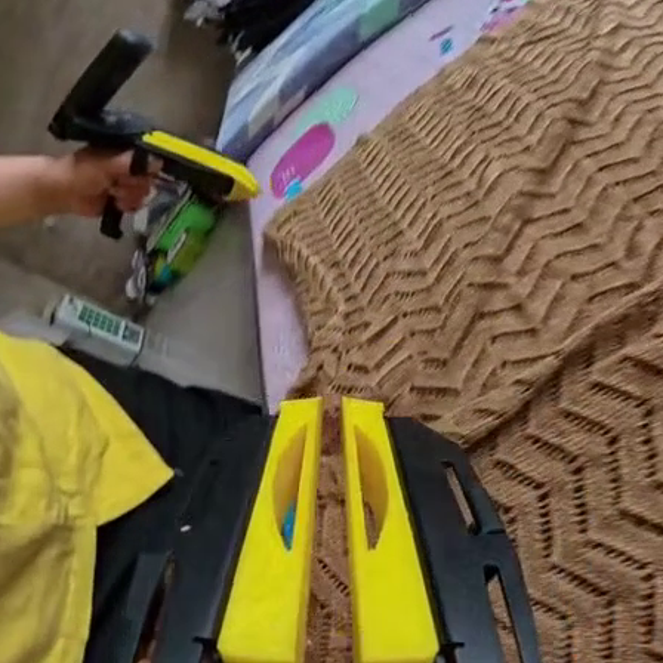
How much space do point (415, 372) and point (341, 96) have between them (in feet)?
1.567

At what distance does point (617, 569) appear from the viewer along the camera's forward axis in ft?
0.407

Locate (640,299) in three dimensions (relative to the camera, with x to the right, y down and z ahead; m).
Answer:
(0.143, -0.021, 0.165)

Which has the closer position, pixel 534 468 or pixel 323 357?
pixel 534 468

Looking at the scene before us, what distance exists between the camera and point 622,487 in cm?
13.9

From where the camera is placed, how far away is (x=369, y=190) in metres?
0.376

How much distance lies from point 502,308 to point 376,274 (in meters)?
0.113

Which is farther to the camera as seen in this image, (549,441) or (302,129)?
(302,129)

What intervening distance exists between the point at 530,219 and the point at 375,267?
0.120 m

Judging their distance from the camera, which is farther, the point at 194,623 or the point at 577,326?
the point at 577,326

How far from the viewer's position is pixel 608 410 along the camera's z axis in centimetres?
15.6

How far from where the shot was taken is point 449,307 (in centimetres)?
25.0

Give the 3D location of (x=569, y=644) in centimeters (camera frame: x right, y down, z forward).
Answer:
(10.0, 12.1, 12.0)

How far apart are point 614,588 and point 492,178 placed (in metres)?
0.257

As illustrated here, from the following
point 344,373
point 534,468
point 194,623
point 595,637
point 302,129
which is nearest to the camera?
point 194,623

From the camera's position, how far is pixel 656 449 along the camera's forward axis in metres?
0.135

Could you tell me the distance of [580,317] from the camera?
0.612 ft

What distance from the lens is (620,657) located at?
104 mm

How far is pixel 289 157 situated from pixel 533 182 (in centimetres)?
39.5

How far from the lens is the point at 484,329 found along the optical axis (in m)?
0.225

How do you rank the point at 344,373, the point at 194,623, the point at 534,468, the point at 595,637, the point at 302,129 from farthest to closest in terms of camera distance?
the point at 302,129, the point at 344,373, the point at 534,468, the point at 595,637, the point at 194,623

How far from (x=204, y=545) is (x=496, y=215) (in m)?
0.257

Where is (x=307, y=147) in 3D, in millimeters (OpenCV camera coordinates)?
(-31, -249, 542)
